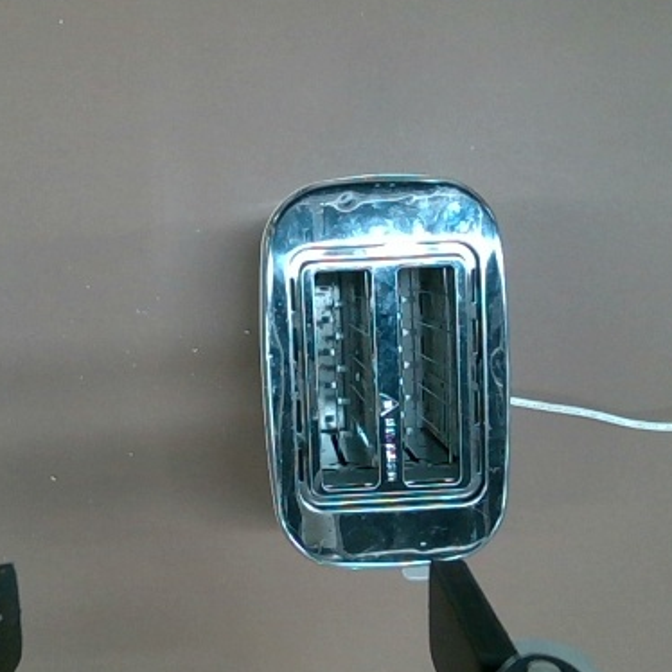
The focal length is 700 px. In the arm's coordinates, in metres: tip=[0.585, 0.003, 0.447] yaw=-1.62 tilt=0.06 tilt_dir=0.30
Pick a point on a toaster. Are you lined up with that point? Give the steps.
Toaster: pixel (389, 365)
Where the gripper would land: (264, 359)
Offset right in the image: about 0.082 m
Offset up in the image: about 0.015 m
Image right, in the arm's axes = (cos(yaw), sin(yaw)) = (cos(-1.62), sin(-1.62)) = (-0.049, -0.999)
Image up, in the arm's axes = (-sin(yaw), cos(yaw)) = (0.999, -0.049)
Move = offset right * image right + offset up * image up = 0.082 * (-0.049, -0.999) + 0.015 * (0.999, -0.049) = (0.011, -0.083) m
Target = tip + move = (0.585, 0.003) + (0.011, -0.083) = (0.596, -0.080) m
Length of the move = sqrt(0.011^2 + (-0.083)^2) = 0.084 m
Lined up (within 0.02 m)? 0.084 >= 0.02, so no
